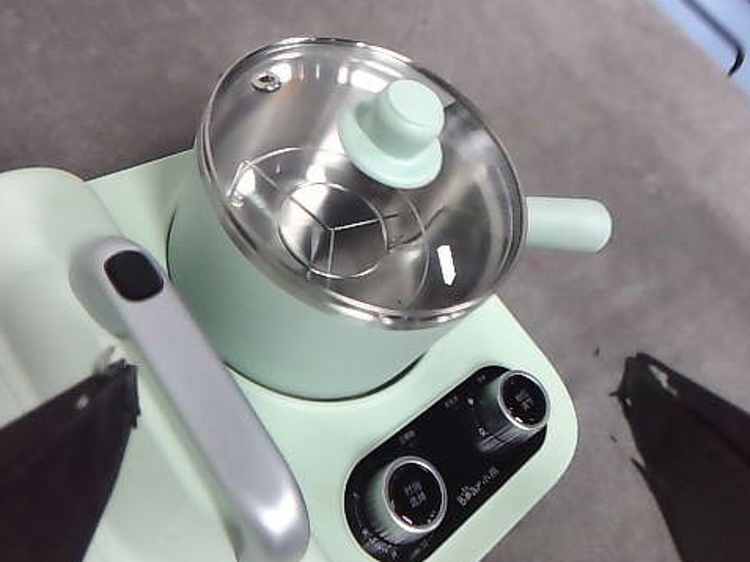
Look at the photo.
Is it a mistake to try to cover the lid with a cloth cut exactly to the outline of the knob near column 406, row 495?
Answer:
Yes.
In a largest-first ranking, would it be wrong to place the lid behind the knob?
Answer:
Yes.
If y increases upward from the bottom of the image, is the y of the lid minus the y of the knob negative or positive?
Answer:
Positive.
